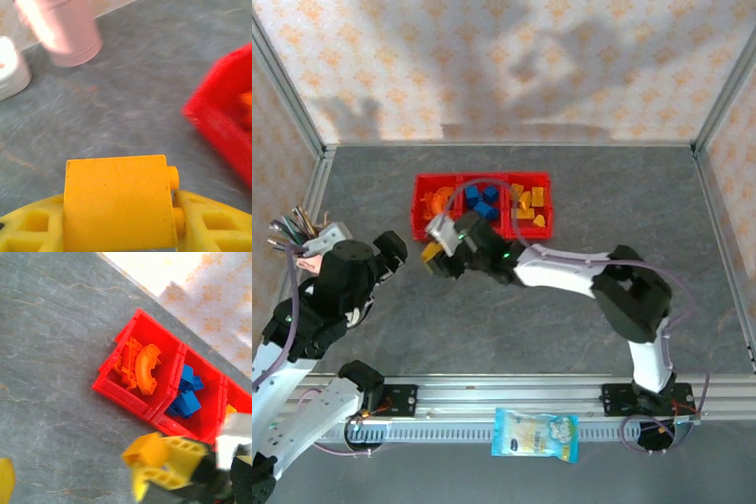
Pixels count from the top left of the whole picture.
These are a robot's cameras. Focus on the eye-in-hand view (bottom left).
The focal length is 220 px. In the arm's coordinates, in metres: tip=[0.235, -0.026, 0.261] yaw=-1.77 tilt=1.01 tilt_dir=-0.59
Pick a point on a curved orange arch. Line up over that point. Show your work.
Curved orange arch: at (145, 367)
Where the gripper would land: (26, 485)
Gap right in the picture ≈ 0.166 m
Gap up in the picture ≈ 0.198 m
Picture right, in the arm's axes = (cos(yaw), sin(yaw)) = (cos(-1.77), sin(-1.77)) = (-0.198, -0.980)
Picture up, in the arm's axes = (-sin(yaw), cos(yaw)) = (0.980, -0.198)
Move = gap right × picture right + gap up × picture up = 0.166 × (-0.198, -0.980) + 0.198 × (0.980, -0.198) = (0.161, -0.202) m
New position = tip + move = (0.235, -0.026) + (0.161, -0.202) = (0.396, -0.228) m
Distance to move = √(0.161² + (-0.202)²) = 0.258 m
Lined up before the move (within 0.02 m)? 0.258 ≥ 0.02, so no
